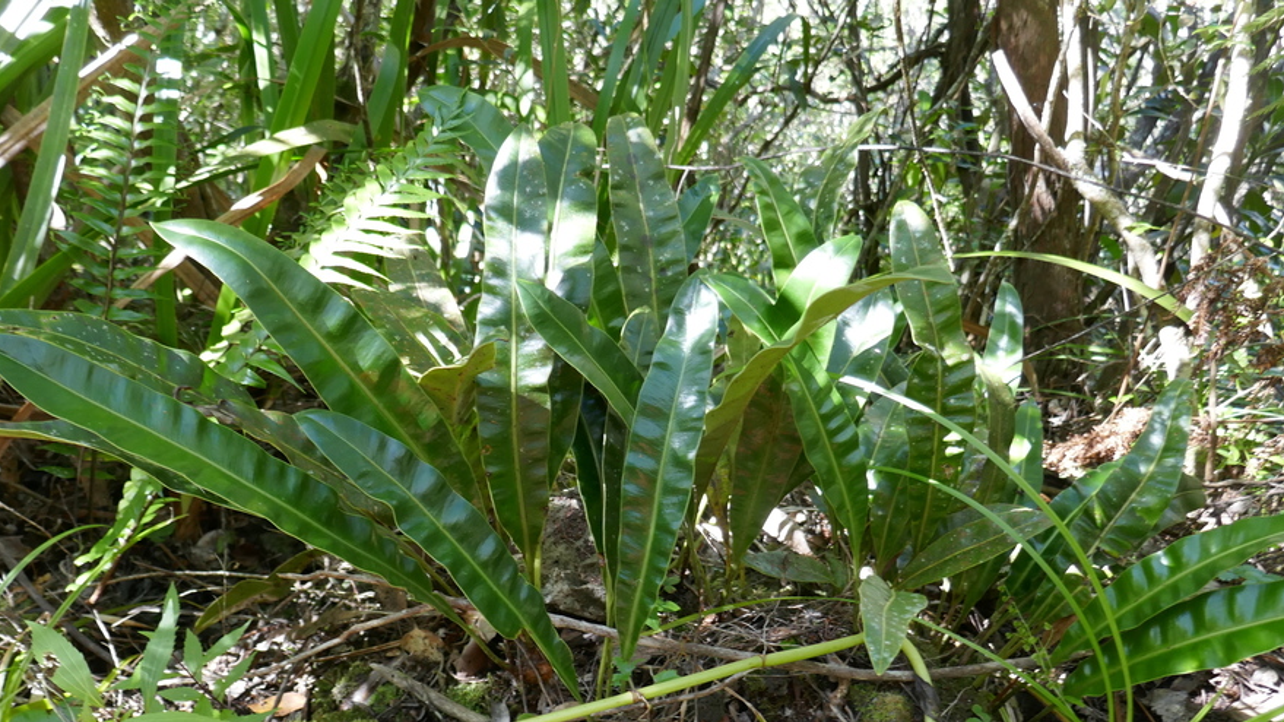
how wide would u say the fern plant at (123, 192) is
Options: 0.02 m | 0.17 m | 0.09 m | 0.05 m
0.09 m
